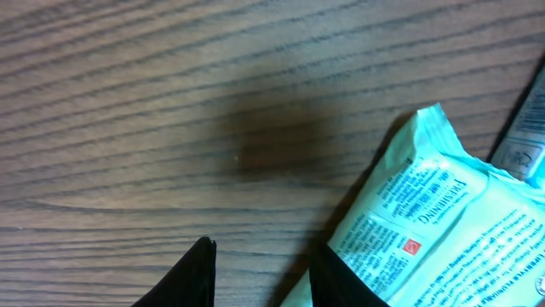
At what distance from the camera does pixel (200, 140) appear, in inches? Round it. 5 inches.
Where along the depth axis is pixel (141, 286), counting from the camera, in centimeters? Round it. 14 centimeters.
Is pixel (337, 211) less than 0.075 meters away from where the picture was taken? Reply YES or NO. NO.
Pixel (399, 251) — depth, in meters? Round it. 0.09 meters.
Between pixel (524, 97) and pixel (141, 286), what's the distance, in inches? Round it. 8 inches.
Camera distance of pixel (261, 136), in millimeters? 123 millimeters.
